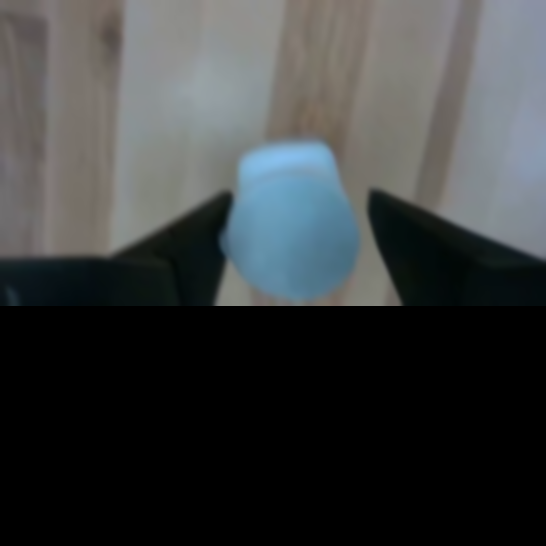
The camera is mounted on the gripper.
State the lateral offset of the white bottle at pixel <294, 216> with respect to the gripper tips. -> That's 0.5 centimetres to the left.
